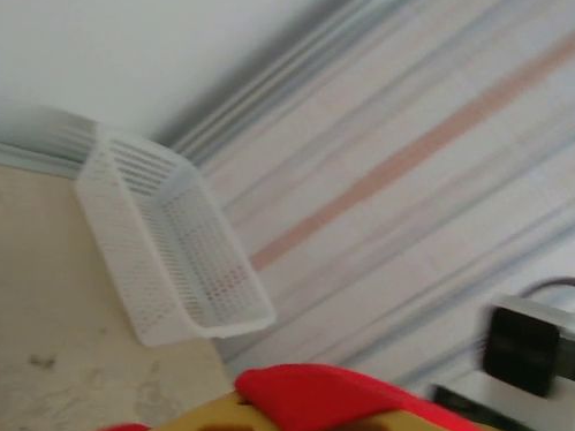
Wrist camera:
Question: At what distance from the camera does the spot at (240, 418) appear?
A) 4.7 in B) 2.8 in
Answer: B) 2.8 in

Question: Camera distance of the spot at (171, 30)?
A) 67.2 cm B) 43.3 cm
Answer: A) 67.2 cm

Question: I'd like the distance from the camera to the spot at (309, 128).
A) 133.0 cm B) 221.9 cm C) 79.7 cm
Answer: C) 79.7 cm

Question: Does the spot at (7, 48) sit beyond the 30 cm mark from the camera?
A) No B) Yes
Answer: B) Yes

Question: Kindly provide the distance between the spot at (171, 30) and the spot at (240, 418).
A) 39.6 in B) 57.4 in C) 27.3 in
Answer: C) 27.3 in

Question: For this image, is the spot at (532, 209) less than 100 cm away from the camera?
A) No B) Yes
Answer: B) Yes

